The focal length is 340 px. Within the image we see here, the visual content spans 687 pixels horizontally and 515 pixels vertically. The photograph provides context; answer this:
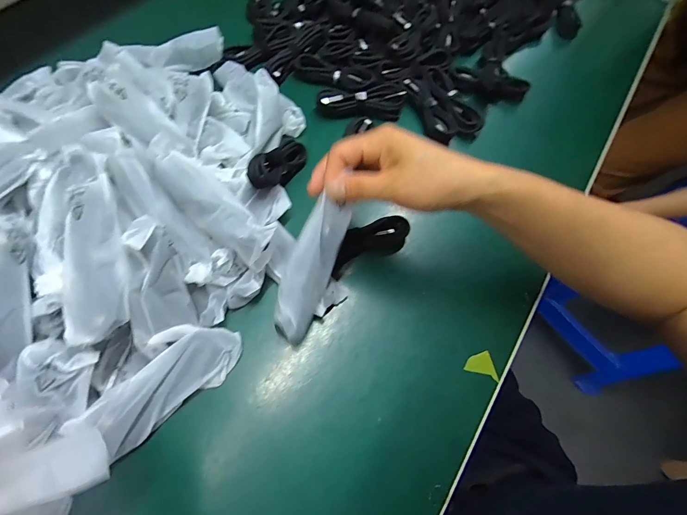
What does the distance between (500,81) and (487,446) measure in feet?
1.45

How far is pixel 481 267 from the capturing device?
1.182 feet

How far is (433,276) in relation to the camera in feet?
1.20

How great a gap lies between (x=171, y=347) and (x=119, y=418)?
0.06 meters

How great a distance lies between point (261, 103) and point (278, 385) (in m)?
0.29

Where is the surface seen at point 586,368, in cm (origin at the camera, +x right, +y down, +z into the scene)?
(73.4, 33.5, 101.7)

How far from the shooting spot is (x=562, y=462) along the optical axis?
0.43 metres

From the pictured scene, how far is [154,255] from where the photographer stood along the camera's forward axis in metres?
0.26

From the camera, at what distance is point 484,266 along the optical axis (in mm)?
359

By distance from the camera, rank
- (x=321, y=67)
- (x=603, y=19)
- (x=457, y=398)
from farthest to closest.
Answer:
(x=603, y=19) > (x=321, y=67) > (x=457, y=398)

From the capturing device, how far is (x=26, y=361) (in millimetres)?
236

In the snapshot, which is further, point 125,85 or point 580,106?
point 580,106

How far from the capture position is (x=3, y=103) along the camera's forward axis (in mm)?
310

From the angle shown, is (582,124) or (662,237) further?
(582,124)

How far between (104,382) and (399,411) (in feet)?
0.82

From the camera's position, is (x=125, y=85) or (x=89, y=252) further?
(x=125, y=85)

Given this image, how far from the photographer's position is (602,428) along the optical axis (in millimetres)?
1066

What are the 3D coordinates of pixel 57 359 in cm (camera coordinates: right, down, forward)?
(-20.5, 7.3, 24.1)

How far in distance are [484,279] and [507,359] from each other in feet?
0.27

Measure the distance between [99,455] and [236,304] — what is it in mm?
146

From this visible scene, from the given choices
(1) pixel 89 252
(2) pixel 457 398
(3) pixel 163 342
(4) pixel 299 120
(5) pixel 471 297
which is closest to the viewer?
(1) pixel 89 252

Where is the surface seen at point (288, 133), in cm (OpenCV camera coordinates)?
(-6.8, -15.3, 41.3)

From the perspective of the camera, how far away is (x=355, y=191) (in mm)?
260
